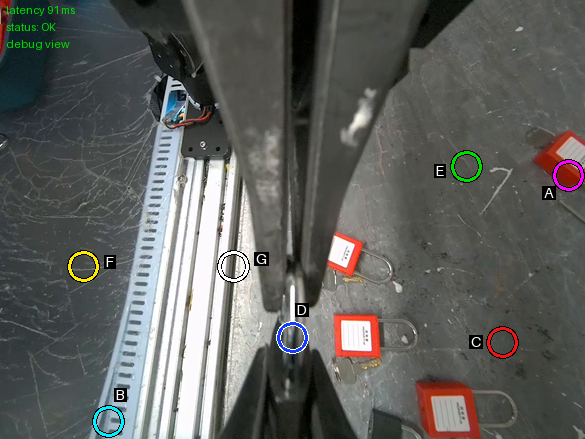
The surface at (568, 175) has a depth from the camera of 11 inches.
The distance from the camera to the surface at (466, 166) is 12 inches.
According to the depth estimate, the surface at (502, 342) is 10 inches from the camera.
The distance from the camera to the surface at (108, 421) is 11 inches.
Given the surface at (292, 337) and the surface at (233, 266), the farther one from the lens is the surface at (233, 266).
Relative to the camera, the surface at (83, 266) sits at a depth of 13 inches.
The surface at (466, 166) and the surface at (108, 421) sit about 20 inches from each other.
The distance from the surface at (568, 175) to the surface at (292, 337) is 15 inches.
